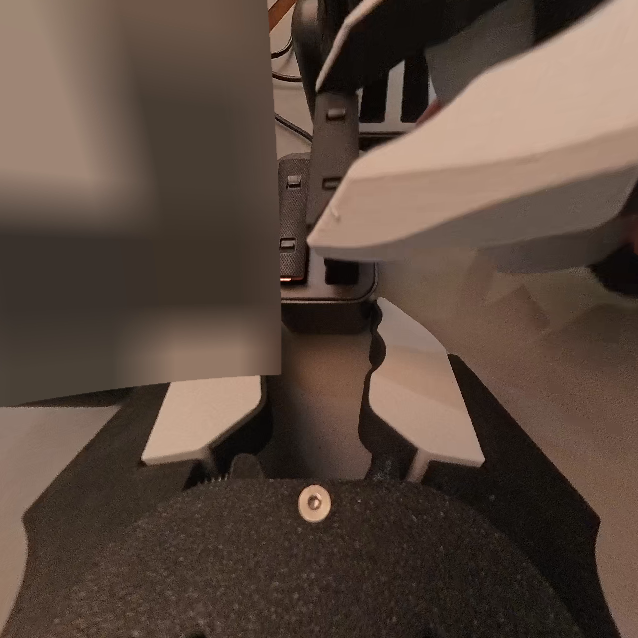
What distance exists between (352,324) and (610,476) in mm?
126

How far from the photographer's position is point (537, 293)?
141mm

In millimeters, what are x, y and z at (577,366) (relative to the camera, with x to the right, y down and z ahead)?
(124, 23, 128)

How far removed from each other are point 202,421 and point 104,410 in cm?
12.0

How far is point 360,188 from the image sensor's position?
0.054 meters

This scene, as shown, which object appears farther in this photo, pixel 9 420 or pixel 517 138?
pixel 9 420

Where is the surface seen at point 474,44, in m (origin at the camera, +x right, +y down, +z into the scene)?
(0.047, -0.082, 0.080)

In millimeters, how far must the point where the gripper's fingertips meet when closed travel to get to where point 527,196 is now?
109

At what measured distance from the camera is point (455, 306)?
0.144 meters

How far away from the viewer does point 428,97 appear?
12.5 cm

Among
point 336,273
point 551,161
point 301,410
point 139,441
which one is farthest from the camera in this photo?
point 301,410

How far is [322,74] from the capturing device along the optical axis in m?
0.089

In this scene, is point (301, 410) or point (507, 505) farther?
point (301, 410)

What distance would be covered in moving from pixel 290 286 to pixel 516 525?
3.47 inches

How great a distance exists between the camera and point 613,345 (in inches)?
5.10

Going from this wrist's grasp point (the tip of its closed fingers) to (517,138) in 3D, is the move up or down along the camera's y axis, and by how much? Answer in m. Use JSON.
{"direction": "up", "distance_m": 0.016}

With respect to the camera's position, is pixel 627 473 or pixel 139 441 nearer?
pixel 139 441

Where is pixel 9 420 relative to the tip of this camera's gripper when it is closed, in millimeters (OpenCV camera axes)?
(-172, 66, 6)

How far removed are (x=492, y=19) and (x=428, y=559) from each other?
0.130 m

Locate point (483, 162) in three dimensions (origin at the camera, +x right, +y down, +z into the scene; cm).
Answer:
(2.4, -2.3, 4.0)

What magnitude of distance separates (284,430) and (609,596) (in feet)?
0.462

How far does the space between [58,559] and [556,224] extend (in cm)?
9.9

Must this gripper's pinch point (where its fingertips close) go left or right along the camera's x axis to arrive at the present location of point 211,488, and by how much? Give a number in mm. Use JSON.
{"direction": "left", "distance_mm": 19}

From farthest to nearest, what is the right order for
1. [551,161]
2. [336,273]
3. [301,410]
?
[301,410]
[336,273]
[551,161]

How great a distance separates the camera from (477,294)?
145 millimetres

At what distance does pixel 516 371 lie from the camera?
0.131 meters

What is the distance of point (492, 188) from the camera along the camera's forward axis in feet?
0.133
